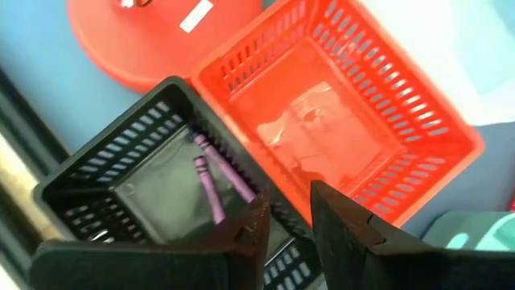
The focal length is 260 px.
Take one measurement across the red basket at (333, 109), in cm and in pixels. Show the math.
Real span: about 15.3 cm
Edge pixels: (252, 21), (419, 207)
Span in pixels = sqrt((419 - 252)^2 + (207 - 21)^2) = 250 px
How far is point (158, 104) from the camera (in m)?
0.169
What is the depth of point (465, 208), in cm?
21.2
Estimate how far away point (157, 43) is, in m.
0.185
